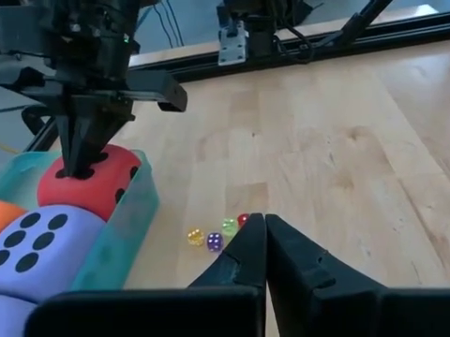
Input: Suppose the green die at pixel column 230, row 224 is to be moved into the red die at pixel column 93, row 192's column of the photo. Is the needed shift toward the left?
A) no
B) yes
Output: B) yes
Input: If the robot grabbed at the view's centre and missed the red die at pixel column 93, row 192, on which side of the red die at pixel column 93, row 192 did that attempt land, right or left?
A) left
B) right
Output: B) right
